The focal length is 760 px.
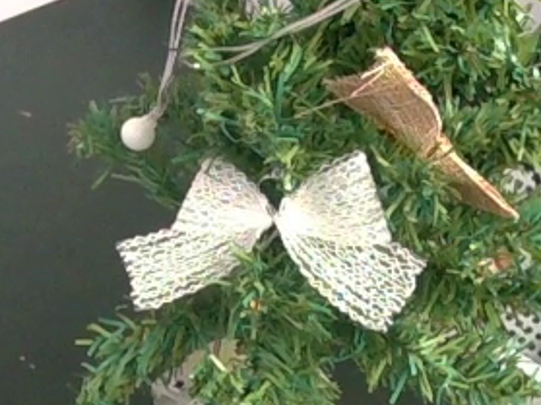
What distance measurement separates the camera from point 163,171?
1.302ft

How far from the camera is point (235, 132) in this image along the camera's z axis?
0.27 m

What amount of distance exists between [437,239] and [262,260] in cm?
7.5

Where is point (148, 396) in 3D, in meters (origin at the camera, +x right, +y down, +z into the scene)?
(-0.082, 0.131, 0.513)

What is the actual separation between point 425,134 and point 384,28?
0.04m

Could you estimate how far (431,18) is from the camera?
0.25 meters

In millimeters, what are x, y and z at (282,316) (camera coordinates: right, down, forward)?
(4, 42, 278)

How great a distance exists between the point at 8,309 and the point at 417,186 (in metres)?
0.39

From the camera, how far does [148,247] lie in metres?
0.30

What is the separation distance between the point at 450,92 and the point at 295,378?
0.13 metres

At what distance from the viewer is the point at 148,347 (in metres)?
0.32

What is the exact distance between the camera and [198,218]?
0.30m

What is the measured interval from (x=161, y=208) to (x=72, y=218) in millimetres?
75

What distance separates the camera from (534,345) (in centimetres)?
60.2

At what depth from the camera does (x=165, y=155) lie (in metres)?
0.40

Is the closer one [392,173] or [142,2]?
[392,173]

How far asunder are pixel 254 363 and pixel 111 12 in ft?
2.30

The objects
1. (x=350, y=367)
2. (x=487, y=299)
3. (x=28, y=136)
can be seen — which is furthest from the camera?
(x=28, y=136)

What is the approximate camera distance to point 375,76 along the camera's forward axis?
24.3 centimetres

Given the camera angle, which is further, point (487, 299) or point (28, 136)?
point (28, 136)

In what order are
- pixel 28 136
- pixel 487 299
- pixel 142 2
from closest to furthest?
pixel 487 299
pixel 28 136
pixel 142 2

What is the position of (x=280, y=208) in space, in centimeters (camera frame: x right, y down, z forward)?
(0.4, 0.2, 28.1)

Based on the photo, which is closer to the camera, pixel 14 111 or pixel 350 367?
pixel 350 367
